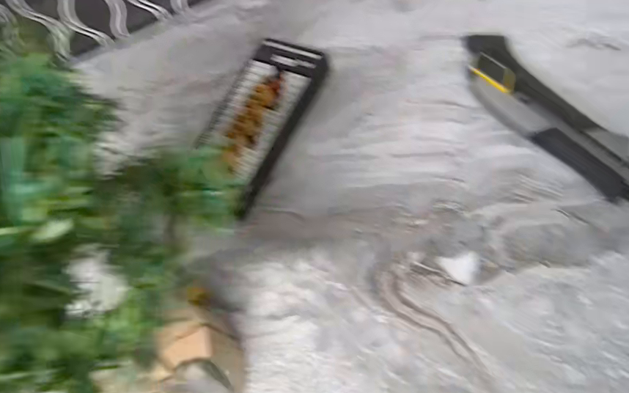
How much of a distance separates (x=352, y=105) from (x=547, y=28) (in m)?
0.15

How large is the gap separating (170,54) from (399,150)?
271 mm

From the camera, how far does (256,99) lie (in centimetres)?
40.1

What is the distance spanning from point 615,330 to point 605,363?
1.7 cm

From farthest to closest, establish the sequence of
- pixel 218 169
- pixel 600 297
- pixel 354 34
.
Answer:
pixel 354 34 → pixel 600 297 → pixel 218 169

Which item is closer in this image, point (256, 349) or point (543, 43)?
point (256, 349)

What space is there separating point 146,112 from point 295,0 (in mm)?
176

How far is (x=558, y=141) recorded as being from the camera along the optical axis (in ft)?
1.03

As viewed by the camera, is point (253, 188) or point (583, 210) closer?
point (583, 210)

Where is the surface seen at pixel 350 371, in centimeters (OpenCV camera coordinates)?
(1.9, 9.9, 31.0)

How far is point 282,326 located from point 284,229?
6.6cm

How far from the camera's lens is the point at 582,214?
30.9cm

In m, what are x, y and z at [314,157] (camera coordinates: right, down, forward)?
(-0.003, -0.029, 0.385)

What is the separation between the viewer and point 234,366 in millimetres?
316

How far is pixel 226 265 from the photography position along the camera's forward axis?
1.205ft

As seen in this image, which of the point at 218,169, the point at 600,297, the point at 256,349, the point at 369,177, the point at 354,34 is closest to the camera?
the point at 218,169

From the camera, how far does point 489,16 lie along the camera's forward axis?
0.39 meters

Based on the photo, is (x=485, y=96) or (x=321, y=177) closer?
(x=485, y=96)

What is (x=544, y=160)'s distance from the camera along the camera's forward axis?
1.080 ft

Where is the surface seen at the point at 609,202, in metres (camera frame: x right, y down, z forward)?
(0.168, 0.002, 0.307)

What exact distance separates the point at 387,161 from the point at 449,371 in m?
0.14

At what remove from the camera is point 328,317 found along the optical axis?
327mm

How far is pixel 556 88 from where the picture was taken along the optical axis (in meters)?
0.35
